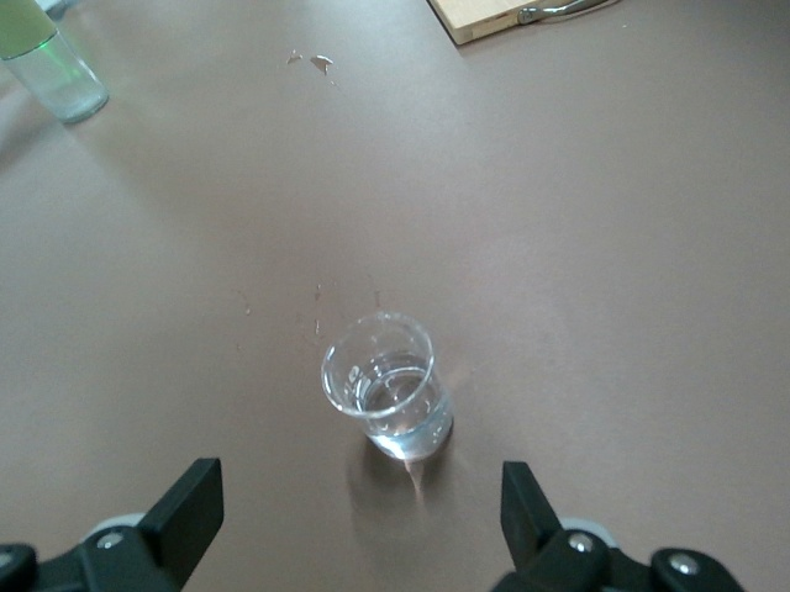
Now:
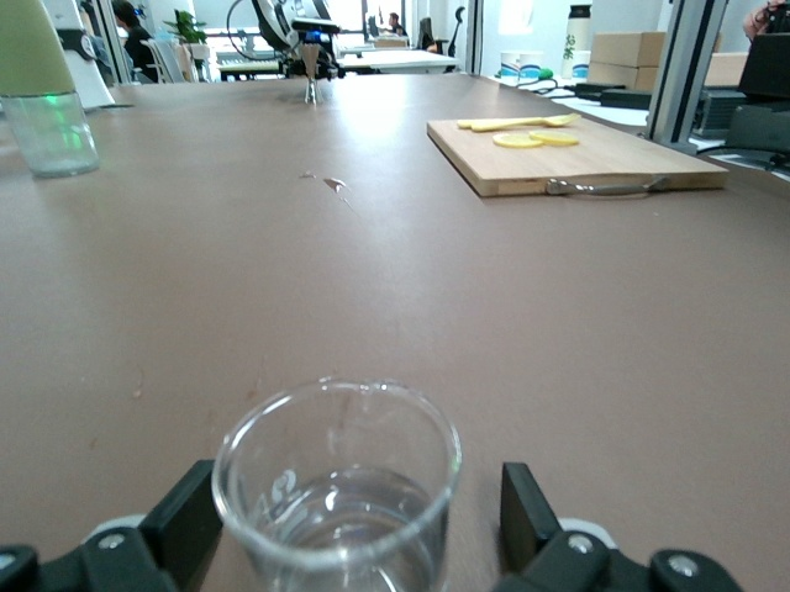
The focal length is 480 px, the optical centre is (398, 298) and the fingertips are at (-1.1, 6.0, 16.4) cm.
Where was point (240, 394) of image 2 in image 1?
[310, 297]
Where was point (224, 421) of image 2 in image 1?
[307, 318]
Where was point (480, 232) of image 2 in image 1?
[462, 94]
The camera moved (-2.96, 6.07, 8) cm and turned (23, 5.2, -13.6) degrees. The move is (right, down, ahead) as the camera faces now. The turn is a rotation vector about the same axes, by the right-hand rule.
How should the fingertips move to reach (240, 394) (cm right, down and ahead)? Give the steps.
In image 1: (310, 297)
Lens distortion: small
Without the rotation = (310, 297) rotated by (-23, -5.2, 13.6) degrees = (234, 471)
Parallax in y = 471 - 394 = 77 px
Pixels from centre = 471 - 298 = 173 px
Depth = (focal length × move down - pixels from centre × move ahead) / parallax = (480 × 6.07 - 173 × 8) / 77 = (2913.6 - 1384) / 77 = 1529.6 / 77 = 19.9 cm
Right of the camera = (x - centre x) × depth / focal length = (240 - 398) × 19.9 / 480 = -6.6 cm
Down from the camera = (y - centre y) × depth / focal length = (394 - 298) × 19.9 / 480 = 4.0 cm
From the fingertips = (right, down, depth) - fingertips = (-6.6, 4.0, 19.9) - (-1.1, 6.0, 16.4) = (-5.5, -2.0, 3.5) cm
Would the fingertips close on that exact spot? no
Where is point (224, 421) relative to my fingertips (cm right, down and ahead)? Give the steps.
In image 1: (307, 318)
Lens distortion: small
Without the rotation = (307, 318) rotated by (-23, -5.2, 13.6) degrees = (222, 495)
Parallax in y = 495 - 421 = 74 px
Pixels from centre = 495 - 298 = 197 px
Depth = (focal length × move down - pixels from centre × move ahead) / parallax = (480 × 6.07 - 197 × 8) / 74 = (2913.6 - 1576) / 74 = 1337.6 / 74 = 18.1 cm
Right of the camera = (x - centre x) × depth / focal length = (224 - 398) × 18.1 / 480 = -6.6 cm
Down from the camera = (y - centre y) × depth / focal length = (421 - 298) × 18.1 / 480 = 4.6 cm
From the fingertips = (right, down, depth) - fingertips = (-6.6, 4.6, 18.1) - (-1.1, 6.0, 16.4) = (-5.5, -1.4, 1.7) cm
Would the fingertips close on that exact spot? no
